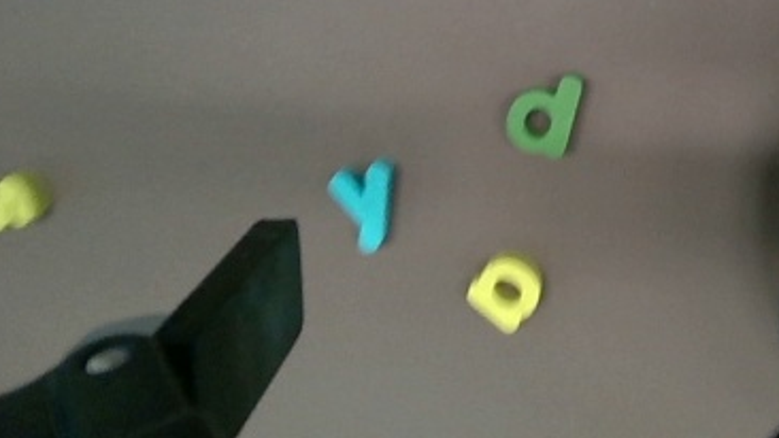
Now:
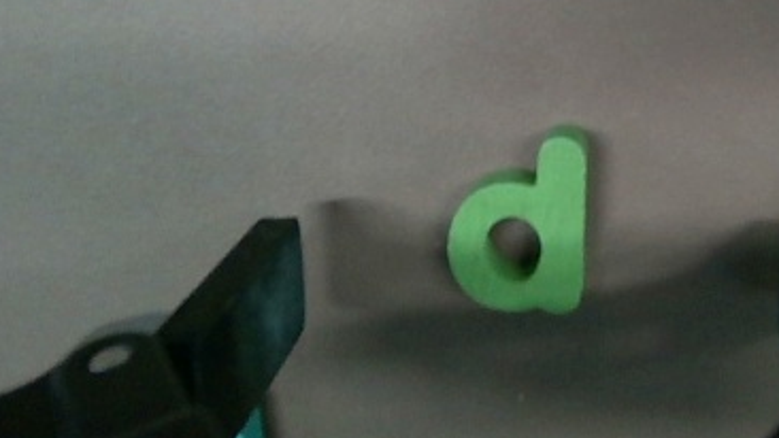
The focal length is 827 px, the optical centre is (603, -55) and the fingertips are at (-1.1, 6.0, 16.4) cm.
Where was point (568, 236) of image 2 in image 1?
[564, 123]
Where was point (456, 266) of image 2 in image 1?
[508, 125]
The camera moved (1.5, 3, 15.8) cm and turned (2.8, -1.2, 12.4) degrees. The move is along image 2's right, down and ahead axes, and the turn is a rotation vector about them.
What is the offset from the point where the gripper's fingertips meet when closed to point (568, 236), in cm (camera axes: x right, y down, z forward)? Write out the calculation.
Match in image 1: (564, 123)
Lens distortion: small
Without the rotation = (564, 123) rotated by (-2.8, 1.2, -12.4) degrees = (625, 168)
Shift in y = 168 - 236 = -68 px
Pixels from centre = 168 - (-55) = 223 px
Depth = (focal length · move down - pixels from centre · move ahead) / shift = (827 · 3 - 223 · 15.8) / (-68) = (2481 - 3523.4) / (-68) = -1042.4 / (-68) = 15.3 cm
Right of the camera = (x - centre x) · depth / focal length = (568 - 603) · 15.3 / 827 = -0.6 cm
Down from the camera = (y - centre y) · depth / focal length = (236 - (-55)) · 15.3 / 827 = 5.4 cm
Offset = (right, down, depth) - fingertips = (-0.6, 5.4, 15.3) - (-1.1, 6.0, 16.4) = (0.5, -0.6, -1.1) cm
Between the fingers? yes
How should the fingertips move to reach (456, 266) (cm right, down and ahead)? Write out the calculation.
Match in image 1: (508, 125)
Lens distortion: small
Without the rotation = (508, 125) rotated by (-2.8, 1.2, -12.4) degrees = (570, 182)
Shift in x = 570 - 456 = 114 px
Pixels from centre = 570 - 603 = -33 px
Depth = (focal length · move right - pixels from centre · move ahead) / shift = (827 · 1.5 - (-33) · 15.8) / 114 = (1240.5 - (-521.4)) / 114 = 1761.9 / 114 = 15.5 cm
Right of the camera = (x - centre x) · depth / focal length = (456 - 603) · 15.5 / 827 = -2.8 cm
Down from the camera = (y - centre y) · depth / focal length = (266 - (-55)) · 15.5 / 827 = 6.0 cm
Offset = (right, down, depth) - fingertips = (-2.8, 6.0, 15.5) - (-1.1, 6.0, 16.4) = (-1.7, 0.0, -0.9) cm
Between the fingers? yes
